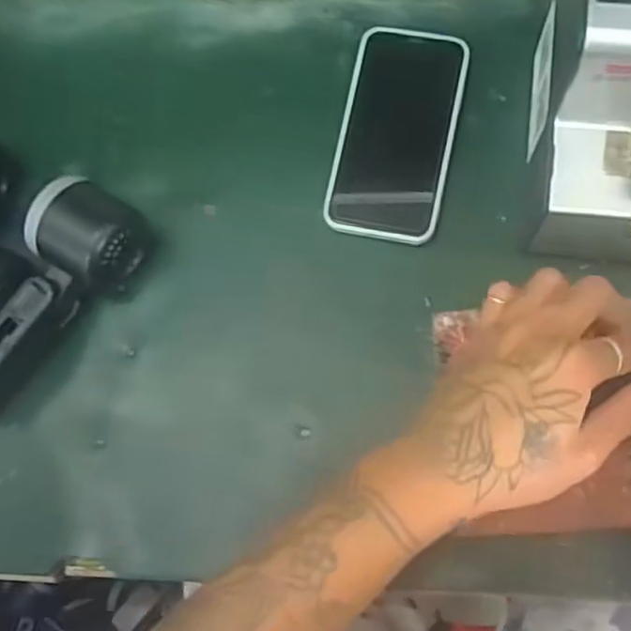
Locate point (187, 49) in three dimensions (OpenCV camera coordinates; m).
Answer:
(-0.084, -0.178, 0.492)

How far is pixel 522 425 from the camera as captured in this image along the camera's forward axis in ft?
1.05

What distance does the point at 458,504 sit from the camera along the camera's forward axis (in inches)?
12.79

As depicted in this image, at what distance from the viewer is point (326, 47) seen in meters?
0.49

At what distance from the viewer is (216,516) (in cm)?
45.1

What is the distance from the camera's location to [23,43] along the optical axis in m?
0.51

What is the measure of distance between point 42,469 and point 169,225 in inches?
6.95

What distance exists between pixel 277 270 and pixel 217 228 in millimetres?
49

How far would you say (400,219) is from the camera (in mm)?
457

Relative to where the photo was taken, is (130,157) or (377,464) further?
(130,157)

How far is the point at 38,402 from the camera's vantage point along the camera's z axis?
463mm

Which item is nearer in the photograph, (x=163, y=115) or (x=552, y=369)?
(x=552, y=369)

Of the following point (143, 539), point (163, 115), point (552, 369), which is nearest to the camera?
point (552, 369)

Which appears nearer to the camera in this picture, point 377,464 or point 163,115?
point 377,464

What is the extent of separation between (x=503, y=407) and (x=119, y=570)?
0.27 metres

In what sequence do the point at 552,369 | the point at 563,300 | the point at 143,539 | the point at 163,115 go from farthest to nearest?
the point at 163,115 > the point at 143,539 > the point at 563,300 > the point at 552,369

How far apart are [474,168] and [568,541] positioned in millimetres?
251

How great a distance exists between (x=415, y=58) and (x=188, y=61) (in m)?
0.15

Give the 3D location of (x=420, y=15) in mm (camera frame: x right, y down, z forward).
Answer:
(74, -205, 490)

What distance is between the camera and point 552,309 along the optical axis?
0.35 meters

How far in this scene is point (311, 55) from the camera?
0.49 metres

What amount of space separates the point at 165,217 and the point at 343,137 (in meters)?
0.13

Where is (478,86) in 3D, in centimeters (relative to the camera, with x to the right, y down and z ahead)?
(11.2, -15.5, 47.9)
